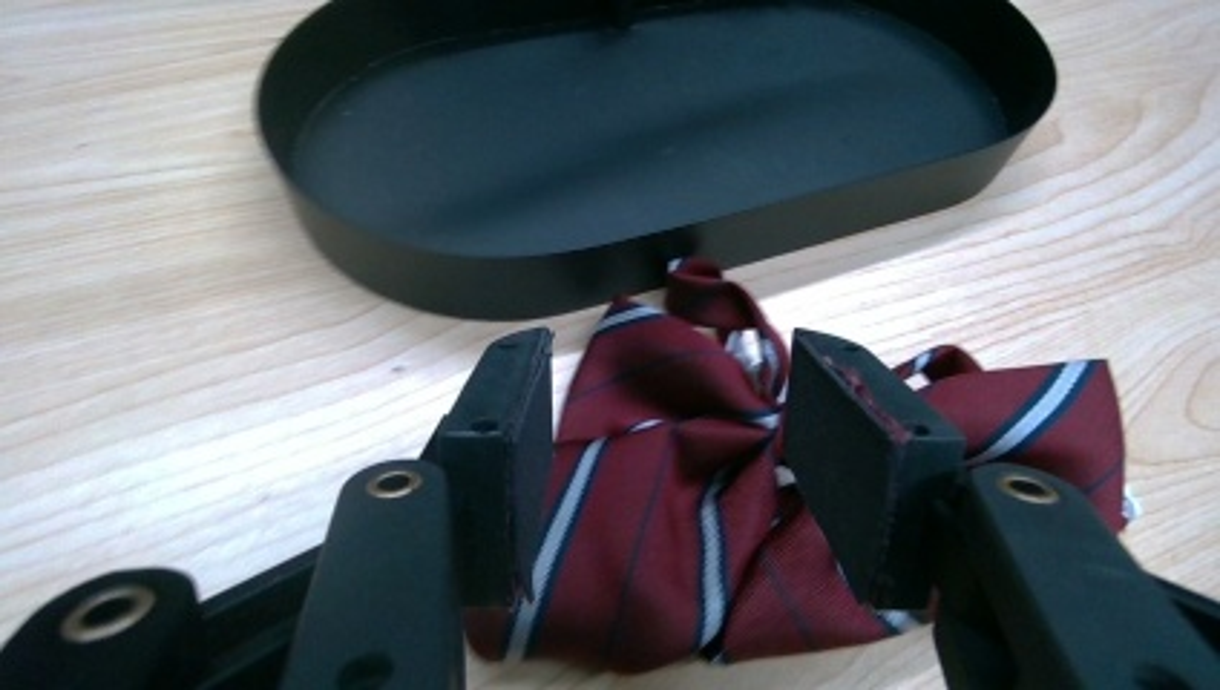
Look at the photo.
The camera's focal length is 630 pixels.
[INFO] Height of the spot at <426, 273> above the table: 2.0 centimetres
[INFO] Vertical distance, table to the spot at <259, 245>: 0.0 centimetres
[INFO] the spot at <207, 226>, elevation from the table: 0.0 centimetres
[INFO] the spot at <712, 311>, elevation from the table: 1.8 centimetres
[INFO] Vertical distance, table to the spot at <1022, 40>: 2.5 centimetres
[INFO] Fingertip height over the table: 6.0 centimetres
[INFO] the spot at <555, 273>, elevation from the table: 2.1 centimetres
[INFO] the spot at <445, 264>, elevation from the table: 2.6 centimetres
